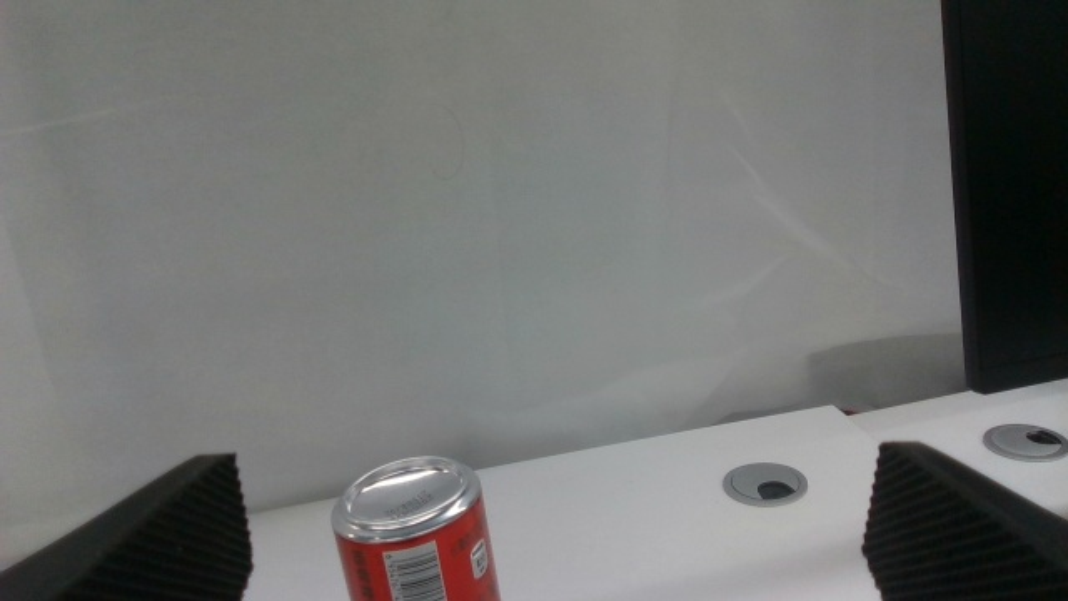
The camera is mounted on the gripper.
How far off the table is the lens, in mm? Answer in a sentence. The camera is 278 millimeters above the table.
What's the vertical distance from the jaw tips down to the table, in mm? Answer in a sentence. To bring its tips level with the table, the hand must descend 216 millimeters.
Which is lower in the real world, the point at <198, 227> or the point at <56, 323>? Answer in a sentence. Of the point at <198, 227> and the point at <56, 323>, the point at <56, 323> is lower.
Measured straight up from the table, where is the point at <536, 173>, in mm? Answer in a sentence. Relative to the table, the height of the point at <536, 173> is 228 millimeters.
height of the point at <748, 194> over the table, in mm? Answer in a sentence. Measured up from the table, the point at <748, 194> is at 185 millimeters.
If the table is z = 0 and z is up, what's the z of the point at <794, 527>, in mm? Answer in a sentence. Measured up from the table, the point at <794, 527> is at 0 millimeters.
